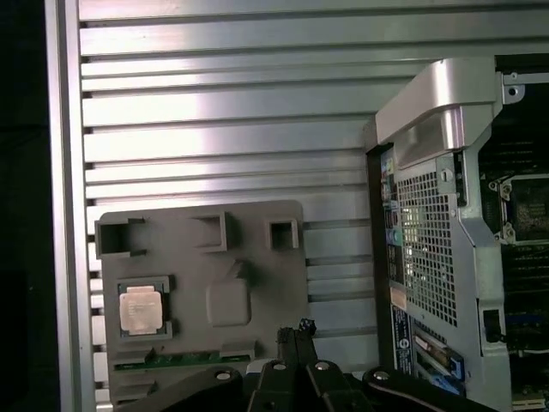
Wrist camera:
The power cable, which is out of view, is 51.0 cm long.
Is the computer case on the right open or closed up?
The computer case is open, with its inside parts showing.

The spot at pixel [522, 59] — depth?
Approx. 0.210 meters

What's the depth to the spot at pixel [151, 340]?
Approx. 0.361 meters

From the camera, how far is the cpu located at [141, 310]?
Approx. 0.347 meters

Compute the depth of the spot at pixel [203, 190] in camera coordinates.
Approx. 0.375 meters

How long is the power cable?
The power cable is 51.0 cm long.

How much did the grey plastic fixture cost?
The photo can't show its cost.

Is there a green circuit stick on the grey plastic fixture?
Yes, near its lower edge.

